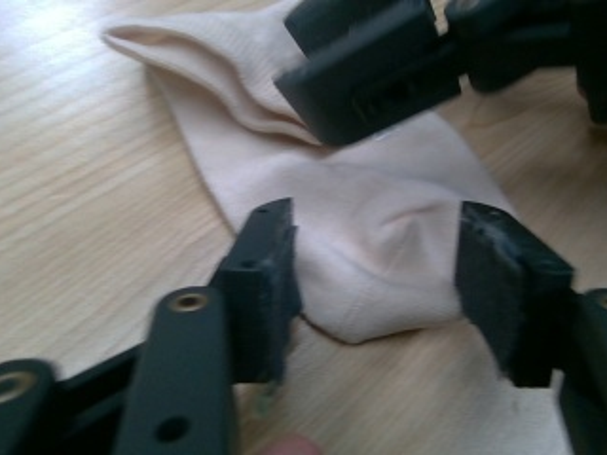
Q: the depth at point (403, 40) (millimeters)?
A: Approximately 86mm.
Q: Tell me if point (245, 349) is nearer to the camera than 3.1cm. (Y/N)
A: N
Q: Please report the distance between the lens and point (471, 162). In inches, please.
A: Roughly 5.2in from the viewpoint.
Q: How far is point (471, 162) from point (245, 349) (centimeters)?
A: I'd say 9.8cm.
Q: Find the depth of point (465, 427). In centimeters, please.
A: The camera is 9.7cm from point (465, 427).
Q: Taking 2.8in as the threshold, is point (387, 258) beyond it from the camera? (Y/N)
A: Y
